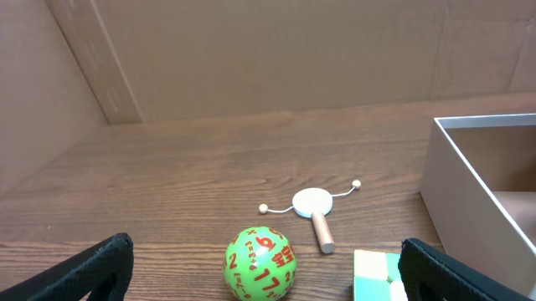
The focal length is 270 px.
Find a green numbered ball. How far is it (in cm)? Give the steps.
Location: (260, 260)
Endpoints: (224, 263), (296, 263)
Size in the image = 296 - 224 = 72 px
Physical size: about 6.1 cm
Distance from the camera = focal length * physical size / size in the image = 270 * 6.1 / 72 = 22.9 cm
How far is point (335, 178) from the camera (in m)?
0.390
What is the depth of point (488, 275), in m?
0.198
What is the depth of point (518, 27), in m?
0.482
